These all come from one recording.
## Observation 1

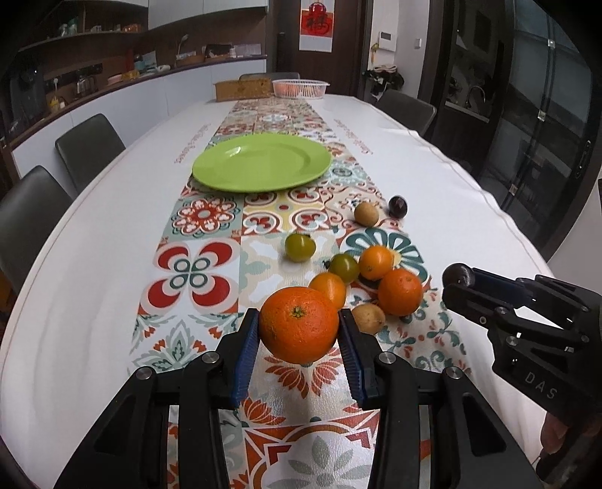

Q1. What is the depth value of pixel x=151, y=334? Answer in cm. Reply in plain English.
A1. It's 16.1 centimeters away.

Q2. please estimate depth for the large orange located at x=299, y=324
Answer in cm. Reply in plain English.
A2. Maybe 10.0 centimeters.

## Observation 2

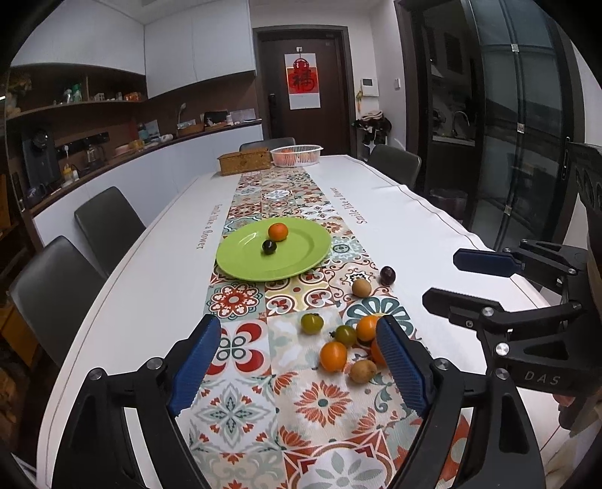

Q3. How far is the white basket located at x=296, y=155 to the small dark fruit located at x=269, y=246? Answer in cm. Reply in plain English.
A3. Around 75.1 centimeters, point to point.

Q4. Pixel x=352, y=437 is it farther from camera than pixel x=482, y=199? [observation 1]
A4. No.

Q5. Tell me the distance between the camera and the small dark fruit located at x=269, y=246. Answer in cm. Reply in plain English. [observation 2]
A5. Depth: 43.0 centimeters.

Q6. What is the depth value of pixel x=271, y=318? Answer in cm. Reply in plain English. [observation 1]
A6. Approximately 10.4 centimeters.

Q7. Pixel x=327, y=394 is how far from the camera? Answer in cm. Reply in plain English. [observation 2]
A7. The depth is 21.5 centimeters.

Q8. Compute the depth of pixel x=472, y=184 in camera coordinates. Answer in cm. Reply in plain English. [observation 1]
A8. 38.4 centimeters.

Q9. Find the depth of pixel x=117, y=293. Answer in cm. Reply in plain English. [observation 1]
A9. That's 18.5 centimeters.

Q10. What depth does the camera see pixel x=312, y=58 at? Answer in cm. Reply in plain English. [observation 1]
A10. Depth: 170.4 centimeters.

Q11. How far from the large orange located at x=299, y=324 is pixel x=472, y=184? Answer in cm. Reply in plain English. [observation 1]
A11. It's about 51.1 centimeters.

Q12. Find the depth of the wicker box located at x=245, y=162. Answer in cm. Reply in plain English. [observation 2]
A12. It's 105.8 centimeters away.

